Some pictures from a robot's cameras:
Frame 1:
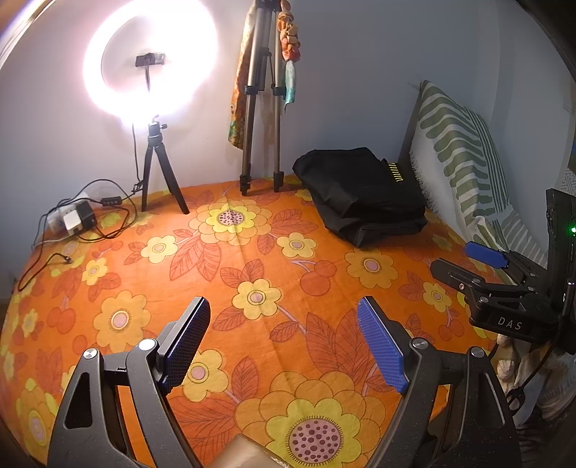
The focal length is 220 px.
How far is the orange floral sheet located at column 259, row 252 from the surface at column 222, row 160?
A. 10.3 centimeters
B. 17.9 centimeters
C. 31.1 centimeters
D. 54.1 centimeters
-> C
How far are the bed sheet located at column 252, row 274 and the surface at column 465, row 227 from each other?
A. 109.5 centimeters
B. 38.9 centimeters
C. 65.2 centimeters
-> C
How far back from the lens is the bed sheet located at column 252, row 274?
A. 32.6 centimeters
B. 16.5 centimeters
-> A
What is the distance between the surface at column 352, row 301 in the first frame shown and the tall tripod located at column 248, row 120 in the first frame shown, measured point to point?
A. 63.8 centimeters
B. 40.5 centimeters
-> B
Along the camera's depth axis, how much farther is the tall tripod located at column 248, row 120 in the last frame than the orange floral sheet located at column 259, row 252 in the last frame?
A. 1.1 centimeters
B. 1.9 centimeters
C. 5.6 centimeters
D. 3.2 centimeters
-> C
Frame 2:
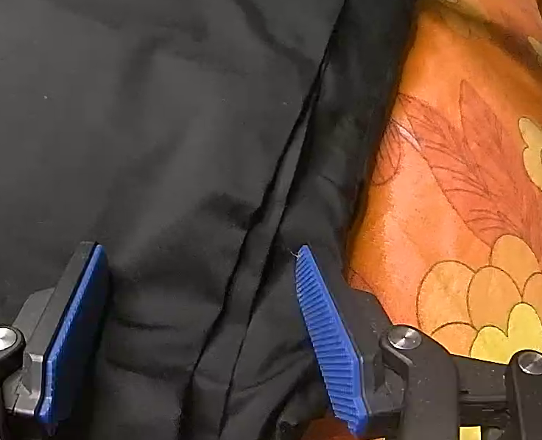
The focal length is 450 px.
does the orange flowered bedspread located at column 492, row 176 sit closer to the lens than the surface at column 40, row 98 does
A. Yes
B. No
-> B
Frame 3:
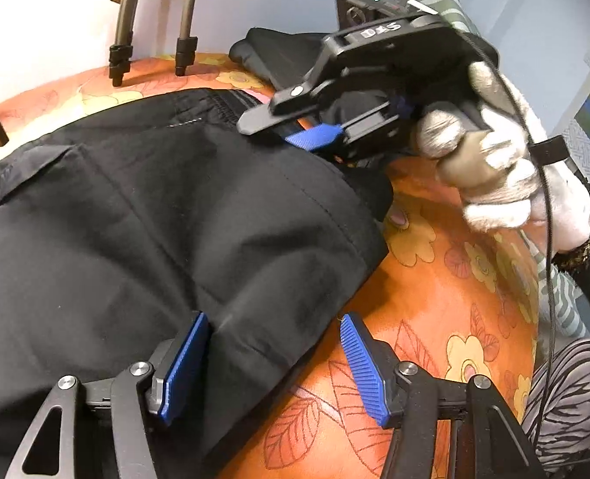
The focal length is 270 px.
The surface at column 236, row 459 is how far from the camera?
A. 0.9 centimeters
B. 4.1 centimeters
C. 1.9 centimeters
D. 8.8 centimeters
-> D
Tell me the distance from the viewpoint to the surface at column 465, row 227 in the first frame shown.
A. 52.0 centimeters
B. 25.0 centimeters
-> A
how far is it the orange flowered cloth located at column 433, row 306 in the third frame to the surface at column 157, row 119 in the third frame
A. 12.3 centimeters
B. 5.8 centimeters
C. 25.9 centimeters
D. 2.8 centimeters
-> C
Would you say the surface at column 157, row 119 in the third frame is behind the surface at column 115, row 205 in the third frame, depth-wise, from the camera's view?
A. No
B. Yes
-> B
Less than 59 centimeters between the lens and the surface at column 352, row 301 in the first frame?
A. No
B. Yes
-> B
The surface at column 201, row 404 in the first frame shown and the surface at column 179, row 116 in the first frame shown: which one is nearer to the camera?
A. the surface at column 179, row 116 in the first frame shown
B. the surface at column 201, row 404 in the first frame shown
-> B
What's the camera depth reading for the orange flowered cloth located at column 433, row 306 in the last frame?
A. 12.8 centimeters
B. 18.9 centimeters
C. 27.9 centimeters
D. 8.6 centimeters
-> B
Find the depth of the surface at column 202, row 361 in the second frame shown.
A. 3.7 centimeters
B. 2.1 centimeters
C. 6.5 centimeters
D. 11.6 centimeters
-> D
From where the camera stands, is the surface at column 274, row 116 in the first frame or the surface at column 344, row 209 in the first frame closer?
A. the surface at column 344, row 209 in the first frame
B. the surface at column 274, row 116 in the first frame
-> A
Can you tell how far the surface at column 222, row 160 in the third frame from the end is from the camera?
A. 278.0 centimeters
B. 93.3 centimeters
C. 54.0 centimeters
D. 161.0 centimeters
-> C
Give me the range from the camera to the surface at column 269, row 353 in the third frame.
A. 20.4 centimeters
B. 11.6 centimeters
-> B
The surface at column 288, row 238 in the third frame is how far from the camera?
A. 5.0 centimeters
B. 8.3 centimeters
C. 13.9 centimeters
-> C
